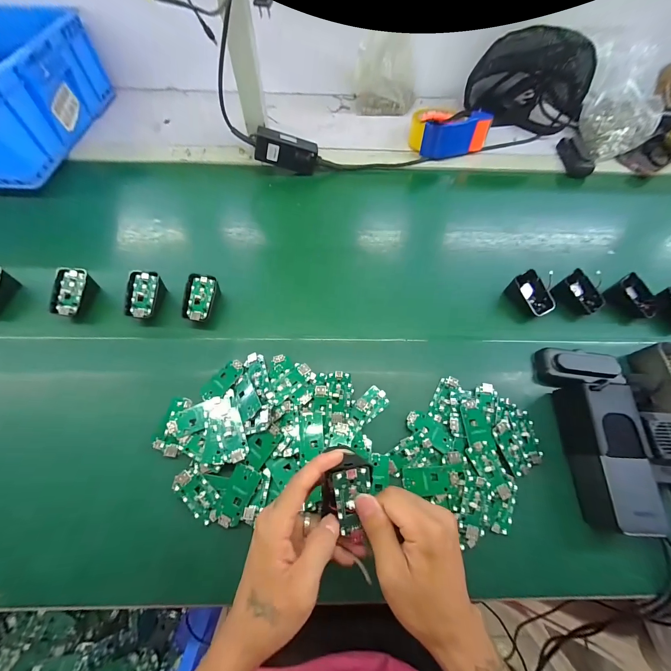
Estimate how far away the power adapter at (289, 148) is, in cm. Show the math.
Edge pixels: (254, 142), (317, 162)
True size ≈ 12.6 cm
Size in pixels = sqrt((317 - 254)^2 + (162 - 142)^2) = 66 px
Focal length ≈ 300 px
Distance = focal length * true size / size in pixels = 300 * 12.6 / 66 = 57.3 cm
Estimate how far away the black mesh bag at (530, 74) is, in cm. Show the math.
Edge pixels: (466, 80), (592, 80)
True size ≈ 27.6 cm
Size in pixels = 592 - 466 = 126 px
Distance = focal length * true size / size in pixels = 300 * 27.6 / 126 = 65.7 cm
